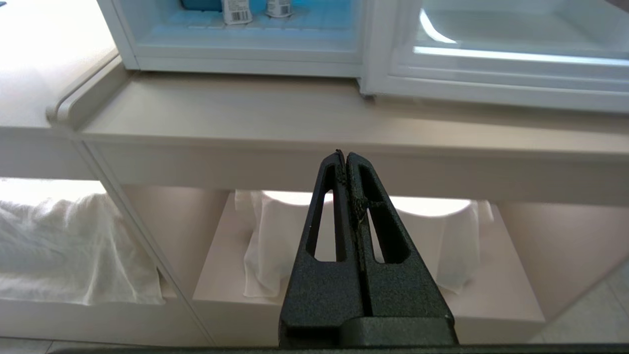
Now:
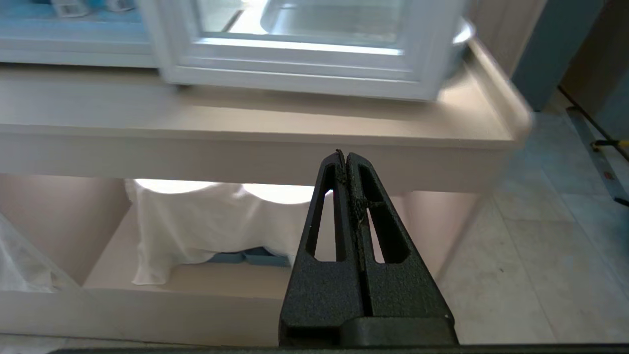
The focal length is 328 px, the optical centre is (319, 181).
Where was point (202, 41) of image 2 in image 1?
[417, 50]
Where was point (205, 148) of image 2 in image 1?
[416, 162]
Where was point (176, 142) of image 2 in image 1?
[388, 156]
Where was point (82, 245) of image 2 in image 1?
[192, 256]
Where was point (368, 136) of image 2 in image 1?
[603, 150]
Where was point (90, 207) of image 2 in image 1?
[198, 216]
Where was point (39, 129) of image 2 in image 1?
[244, 142]
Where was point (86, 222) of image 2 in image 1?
[195, 232]
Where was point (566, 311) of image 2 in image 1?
out of view
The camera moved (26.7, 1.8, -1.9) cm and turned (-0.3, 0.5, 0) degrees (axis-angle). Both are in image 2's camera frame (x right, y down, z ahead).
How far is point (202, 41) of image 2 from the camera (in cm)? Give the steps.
In image 1: (417, 50)
Lens distortion: small
Without the rotation = (417, 50) rotated by (0.3, -0.5, 0) degrees = (414, 48)
Shift in x = 414 − 202 = 212 px
Pixels from centre = 414 − 319 = 95 px
Depth = (focal length × move right − pixels from centre × move ahead) / shift = (328 × 26.7 − 95 × (-1.9)) / 212 = (8757.6 − (-180.5)) / 212 = 8938.1 / 212 = 42.2 cm
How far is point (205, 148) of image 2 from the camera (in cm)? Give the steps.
In image 1: (416, 162)
Lens distortion: small
Without the rotation = (416, 162) rotated by (0.3, -0.5, 0) degrees = (413, 160)
Shift in x = 413 − 205 = 208 px
Pixels from centre = 413 − 319 = 94 px
Depth = (focal length × move right − pixels from centre × move ahead) / shift = (328 × 26.7 − 94 × (-1.9)) / 208 = (8757.6 − (-178.6)) / 208 = 8936.2 / 208 = 43.0 cm
